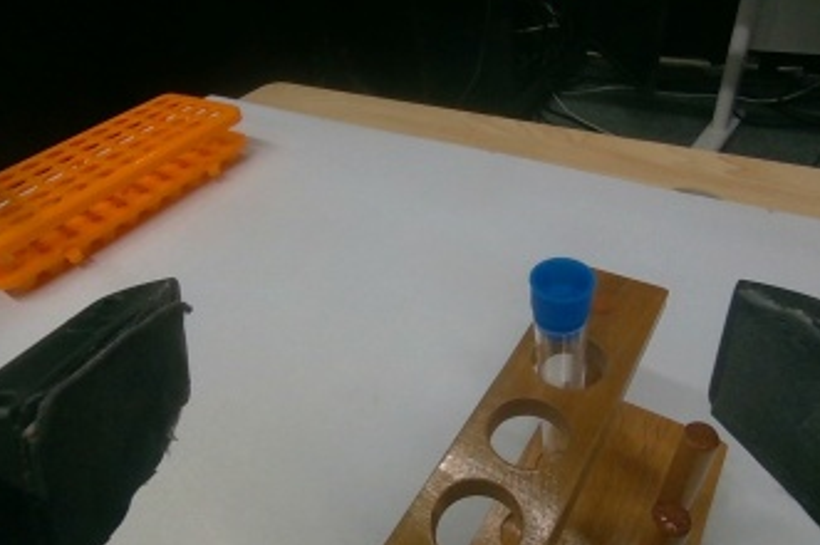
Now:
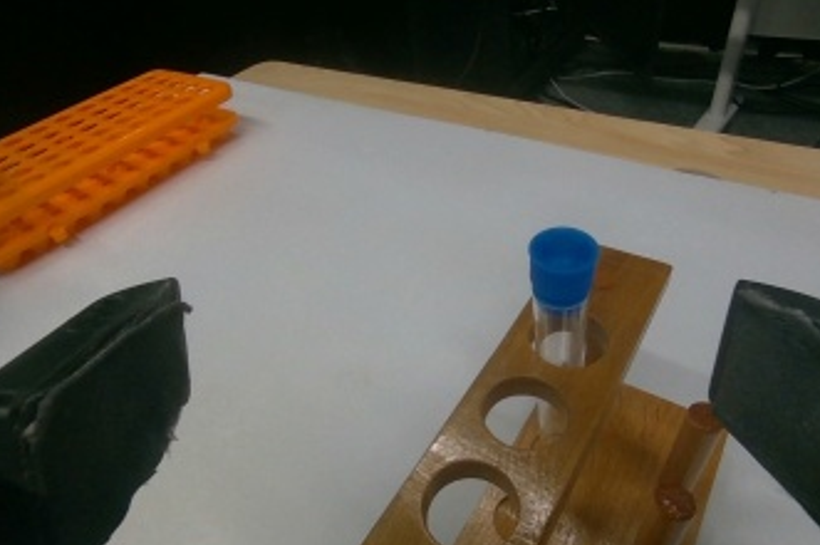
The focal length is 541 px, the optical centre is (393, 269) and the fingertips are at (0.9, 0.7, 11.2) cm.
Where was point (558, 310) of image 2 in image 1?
[558, 336]
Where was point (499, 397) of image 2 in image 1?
[503, 417]
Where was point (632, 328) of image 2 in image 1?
[630, 350]
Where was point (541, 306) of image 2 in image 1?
[542, 331]
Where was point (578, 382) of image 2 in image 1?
[578, 403]
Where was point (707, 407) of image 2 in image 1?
[703, 426]
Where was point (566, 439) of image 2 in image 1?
[567, 458]
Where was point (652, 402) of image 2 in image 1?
[652, 420]
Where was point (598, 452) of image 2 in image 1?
[599, 469]
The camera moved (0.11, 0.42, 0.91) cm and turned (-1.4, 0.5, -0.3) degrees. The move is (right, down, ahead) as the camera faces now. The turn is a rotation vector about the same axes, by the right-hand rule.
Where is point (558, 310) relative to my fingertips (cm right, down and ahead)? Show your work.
Match in image 1: (558, 336)
Lens distortion: small
Without the rotation = (558, 336) rotated by (1.4, -0.5, 0.3) degrees = (552, 323)
Parallax in y = 323 − 310 = 13 px
Pixels from centre = 323 − 269 = 54 px
Depth = (focal length × move down − pixels from centre × move ahead) ÷ parallax = (541 × 0.42 − 54 × 0.91) ÷ 13 = (227.22 − 49.14) ÷ 13 = 178.08 ÷ 13 = 13.7 cm
Right of the camera = (x − centre x) × depth ÷ focal length = (558 − 393) × 13.7 ÷ 541 = 4.2 cm
Down from the camera = (y − centre y) × depth ÷ focal length = (310 − 269) × 13.7 ÷ 541 = 1.0 cm
From the fingertips = (right, down, depth) − fingertips = (4.2, 1.0, 13.7) − (0.9, 0.7, 11.2) = (3.3, 0.3, 2.5) cm
Would the fingertips close on that exact spot? no
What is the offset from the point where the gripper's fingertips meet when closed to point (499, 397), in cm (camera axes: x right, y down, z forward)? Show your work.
Match in image 1: (503, 417)
Lens distortion: small
Without the rotation = (503, 417) rotated by (1.4, -0.5, 0.3) degrees = (497, 403)
Parallax in y = 403 − 397 = 6 px, too small to triangulate
Depth by eye ≈ 15.4 cm
Right of the camera = (x − centre x) × depth ÷ focal length = (499 − 393) × 15.4 ÷ 541 = 3.0 cm
Down from the camera = (y − centre y) × depth ÷ focal length = (397 − 269) × 15.4 ÷ 541 = 3.6 cm
From the fingertips = (right, down, depth) − fingertips = (3.0, 3.6, 15.4) − (0.9, 0.7, 11.2) = (2.1, 2.9, 4.2) cm
Would the fingertips close on that exact spot? no
